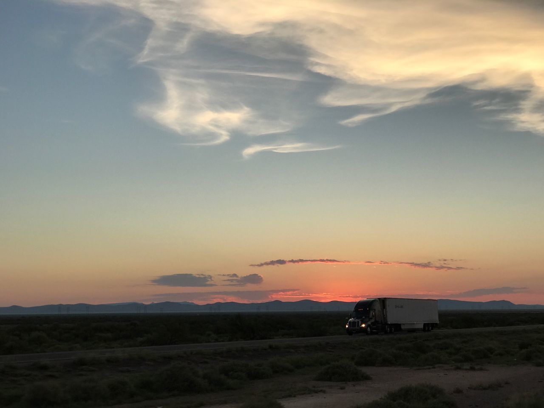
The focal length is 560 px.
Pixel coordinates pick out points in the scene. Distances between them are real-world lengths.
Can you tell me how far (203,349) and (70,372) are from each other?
11711 millimetres

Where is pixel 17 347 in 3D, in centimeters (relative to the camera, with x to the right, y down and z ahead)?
(-1927, 1082, 4241)

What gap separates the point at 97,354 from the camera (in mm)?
33812

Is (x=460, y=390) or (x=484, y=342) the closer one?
(x=460, y=390)

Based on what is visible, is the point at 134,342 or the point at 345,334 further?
the point at 345,334

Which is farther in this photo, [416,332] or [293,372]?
[416,332]

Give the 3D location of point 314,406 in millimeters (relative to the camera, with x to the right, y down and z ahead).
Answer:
(1531, 7244, 20094)

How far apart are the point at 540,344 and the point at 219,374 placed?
107 ft

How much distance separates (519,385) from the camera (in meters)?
25.4

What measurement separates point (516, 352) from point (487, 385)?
19.3 metres

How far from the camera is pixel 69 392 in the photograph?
21219 mm

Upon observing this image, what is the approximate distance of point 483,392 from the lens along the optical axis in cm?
2320

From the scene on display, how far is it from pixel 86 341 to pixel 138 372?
27624mm

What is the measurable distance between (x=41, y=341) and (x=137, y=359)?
73.7 feet

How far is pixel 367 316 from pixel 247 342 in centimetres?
1647

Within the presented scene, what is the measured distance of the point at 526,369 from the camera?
32.2 meters

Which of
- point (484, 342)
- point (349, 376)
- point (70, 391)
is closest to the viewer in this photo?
point (70, 391)

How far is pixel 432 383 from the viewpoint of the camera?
2588cm

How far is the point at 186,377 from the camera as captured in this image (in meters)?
25.1

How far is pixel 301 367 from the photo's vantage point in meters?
33.4

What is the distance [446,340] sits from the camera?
164 ft

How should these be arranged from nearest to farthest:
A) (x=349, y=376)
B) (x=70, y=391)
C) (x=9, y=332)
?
(x=70, y=391), (x=349, y=376), (x=9, y=332)

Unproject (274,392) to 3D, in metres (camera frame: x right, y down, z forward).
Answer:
(0.10, 7.98, 23.78)
